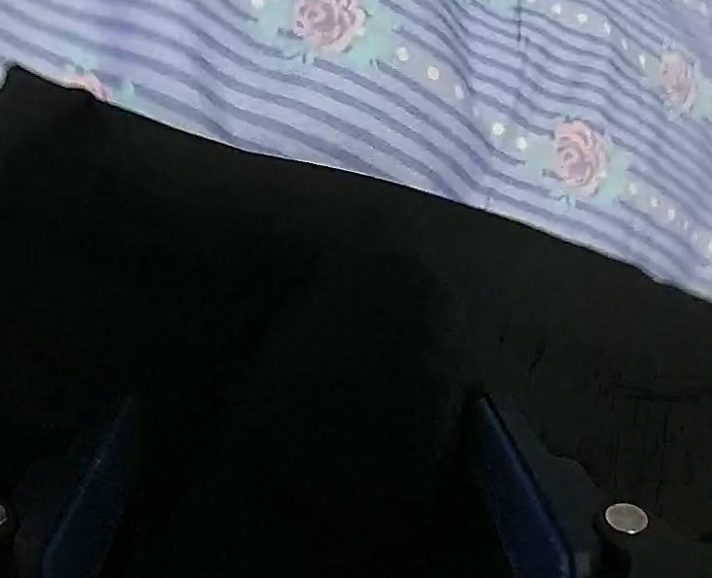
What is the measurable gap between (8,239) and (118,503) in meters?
0.059

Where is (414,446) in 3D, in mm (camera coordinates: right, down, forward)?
(13, 34, 126)

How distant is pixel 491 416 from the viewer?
0.113m

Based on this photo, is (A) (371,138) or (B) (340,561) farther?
(A) (371,138)

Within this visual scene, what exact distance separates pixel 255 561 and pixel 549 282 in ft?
0.322

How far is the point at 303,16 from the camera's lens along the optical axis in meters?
0.142

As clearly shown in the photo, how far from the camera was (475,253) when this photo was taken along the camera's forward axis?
0.471 feet

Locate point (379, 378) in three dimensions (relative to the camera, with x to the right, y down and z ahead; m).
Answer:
(0.005, 0.019, 0.126)

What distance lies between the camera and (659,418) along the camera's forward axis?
6.15 inches

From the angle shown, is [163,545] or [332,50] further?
[332,50]

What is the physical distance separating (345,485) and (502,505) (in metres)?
0.034

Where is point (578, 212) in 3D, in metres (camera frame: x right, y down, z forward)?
(0.067, -0.022, 0.170)

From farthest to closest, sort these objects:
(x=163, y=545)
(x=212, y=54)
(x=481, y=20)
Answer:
(x=481, y=20), (x=212, y=54), (x=163, y=545)

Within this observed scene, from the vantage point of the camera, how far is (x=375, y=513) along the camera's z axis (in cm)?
12.1

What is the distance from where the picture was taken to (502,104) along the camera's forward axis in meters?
0.164

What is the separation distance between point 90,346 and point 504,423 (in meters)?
0.082

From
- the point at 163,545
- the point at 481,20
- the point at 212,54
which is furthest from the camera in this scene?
the point at 481,20

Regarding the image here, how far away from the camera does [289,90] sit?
0.455ft

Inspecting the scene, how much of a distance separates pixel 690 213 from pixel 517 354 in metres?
0.103

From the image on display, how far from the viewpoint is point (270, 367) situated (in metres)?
0.122

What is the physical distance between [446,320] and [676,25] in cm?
17.5

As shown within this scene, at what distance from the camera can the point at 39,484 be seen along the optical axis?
0.082 meters

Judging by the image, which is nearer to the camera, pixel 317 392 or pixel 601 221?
pixel 317 392
